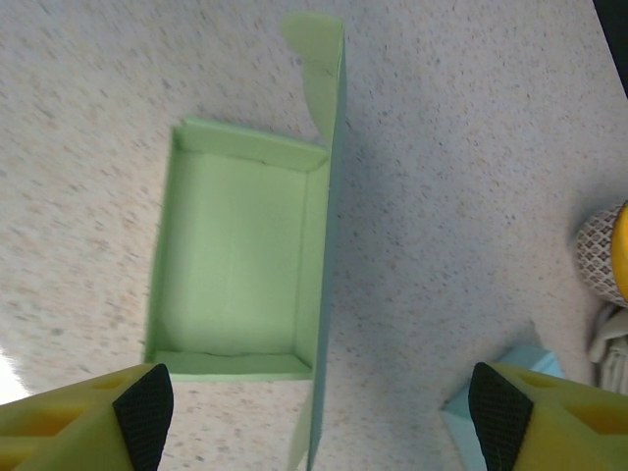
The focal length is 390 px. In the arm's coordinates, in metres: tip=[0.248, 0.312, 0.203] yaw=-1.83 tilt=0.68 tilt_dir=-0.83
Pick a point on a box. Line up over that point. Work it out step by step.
Box: pixel (235, 294)
Spot straight below the gripper: (212, 315)
Offset right in the picture ≈ 0.016 m
Offset up in the picture ≈ 0.014 m
Picture right, in the arm's axes = (cos(yaw), sin(yaw)) = (cos(-1.83), sin(-1.83)) = (-0.256, -0.967)
Picture up, in the arm's axes = (-sin(yaw), cos(yaw)) = (0.967, -0.256)
Move = offset right × picture right + offset up × picture up = 0.016 × (-0.256, -0.967) + 0.014 × (0.967, -0.256) = (0.009, -0.019) m
New position = tip + move = (0.248, 0.312) + (0.009, -0.019) = (0.257, 0.293) m
Length of the move = √(0.009² + (-0.019)²) = 0.021 m
Lined up before the move (within 0.02 m)? 0.021 ≥ 0.02, so no
